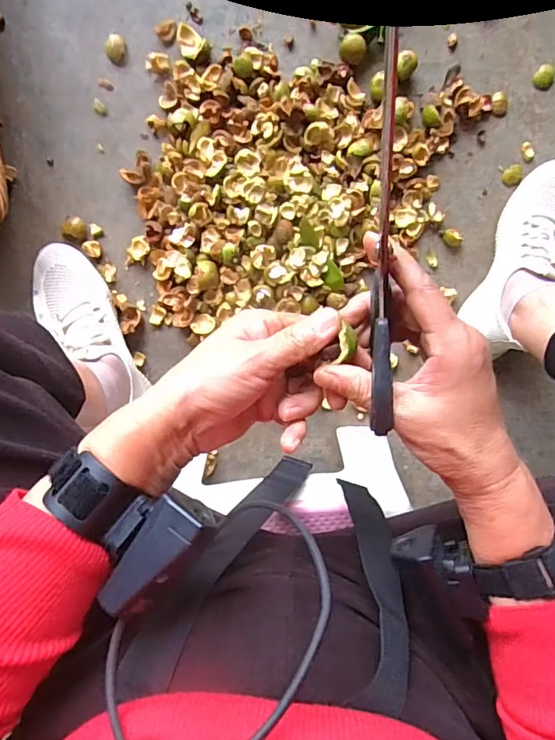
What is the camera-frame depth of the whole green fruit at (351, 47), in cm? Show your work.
Edges: (353, 33), (353, 67)
Real size across the line of sight ≈ 3.9 cm
Apparent size = 67 - 33 = 34 px
Focal length ≈ 490 px
Depth = focal length * real size / apparent size = 490 * 3.9 / 34 = 56.2 cm
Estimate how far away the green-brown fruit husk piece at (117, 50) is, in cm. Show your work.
Edges: (115, 33), (115, 66)
Real size across the line of sight ≈ 3.9 cm
Apparent size = 66 - 33 = 33 px
Depth = focal length * real size / apparent size = 490 * 3.9 / 33 = 57.9 cm
